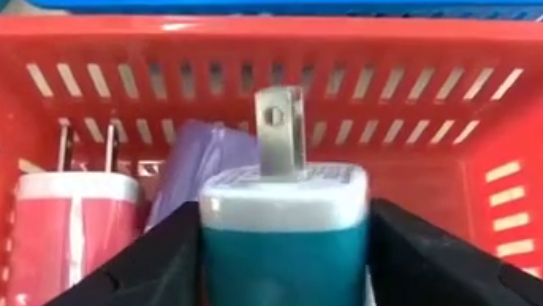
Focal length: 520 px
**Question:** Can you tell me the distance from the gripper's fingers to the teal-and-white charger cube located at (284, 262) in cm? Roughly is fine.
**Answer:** 2

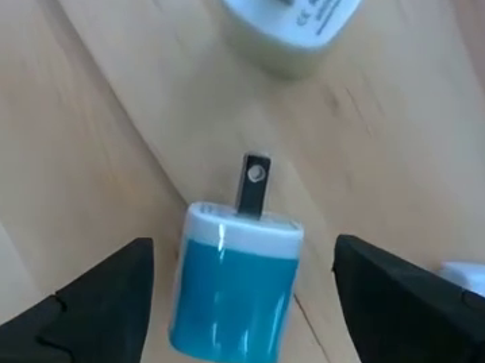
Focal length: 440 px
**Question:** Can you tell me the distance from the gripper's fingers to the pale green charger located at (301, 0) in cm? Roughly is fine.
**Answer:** 6

